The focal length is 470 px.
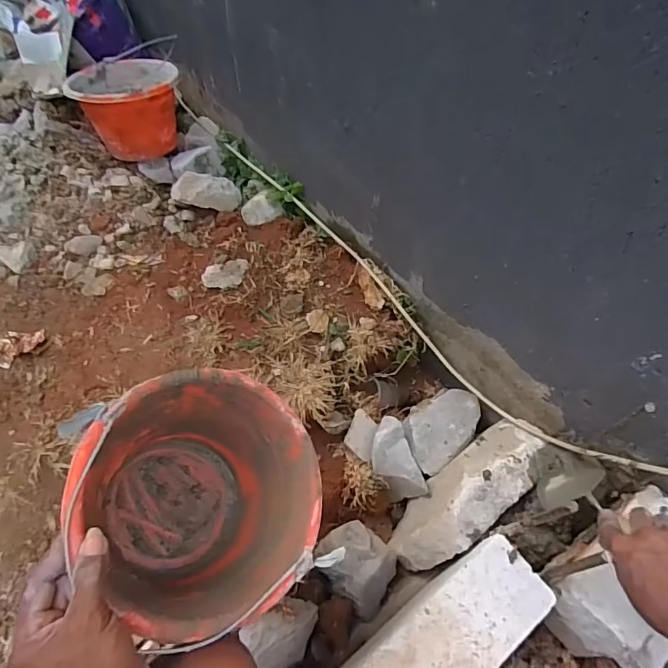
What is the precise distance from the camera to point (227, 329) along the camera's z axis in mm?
920

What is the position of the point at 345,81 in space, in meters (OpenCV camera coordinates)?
(0.017, -0.384, 0.711)

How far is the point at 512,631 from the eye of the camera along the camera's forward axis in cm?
55.9

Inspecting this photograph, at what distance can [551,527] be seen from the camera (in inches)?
27.24

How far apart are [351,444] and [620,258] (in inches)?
20.84

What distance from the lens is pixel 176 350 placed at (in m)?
0.899

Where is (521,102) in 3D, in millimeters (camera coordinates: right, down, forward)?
(199, -245, 497)

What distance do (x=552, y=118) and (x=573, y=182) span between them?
7.1cm

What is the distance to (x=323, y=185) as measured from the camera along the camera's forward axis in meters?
0.951

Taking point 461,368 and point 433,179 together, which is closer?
point 433,179

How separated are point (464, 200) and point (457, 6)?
0.224 meters

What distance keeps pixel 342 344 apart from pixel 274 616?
461mm

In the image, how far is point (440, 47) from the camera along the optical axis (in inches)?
21.47

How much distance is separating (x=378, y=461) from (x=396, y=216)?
0.424m

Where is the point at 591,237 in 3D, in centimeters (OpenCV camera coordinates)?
(28.9, -10.8, 52.5)

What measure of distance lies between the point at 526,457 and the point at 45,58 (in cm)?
137.2

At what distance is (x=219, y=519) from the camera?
59.9 cm

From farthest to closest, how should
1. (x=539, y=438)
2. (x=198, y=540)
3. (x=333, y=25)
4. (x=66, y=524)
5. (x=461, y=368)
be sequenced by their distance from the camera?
(x=461, y=368) > (x=539, y=438) > (x=333, y=25) > (x=198, y=540) > (x=66, y=524)

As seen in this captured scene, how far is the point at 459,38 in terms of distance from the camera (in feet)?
1.711

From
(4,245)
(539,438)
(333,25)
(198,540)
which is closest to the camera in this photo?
(198,540)

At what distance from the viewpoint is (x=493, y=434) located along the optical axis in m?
0.821

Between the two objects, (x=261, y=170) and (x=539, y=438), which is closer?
(x=539, y=438)

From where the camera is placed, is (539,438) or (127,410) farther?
(539,438)
